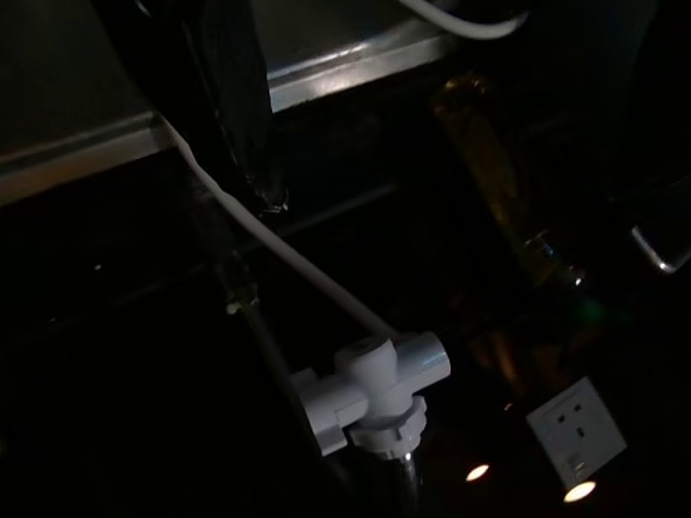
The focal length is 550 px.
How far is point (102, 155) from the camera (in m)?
0.40
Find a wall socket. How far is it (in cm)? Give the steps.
Pixel: (579, 435)
Edges: (557, 396), (598, 468)
Size in pixels = sqrt((598 - 557)**2 + (468 - 396)**2) = 83 px
Actual size ~ 7.8 cm
Distance from the camera = focal length * actual size / size in pixels = 550 * 7.8 / 83 = 51.7 cm
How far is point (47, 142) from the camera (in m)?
0.38
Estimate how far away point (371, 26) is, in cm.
45.2
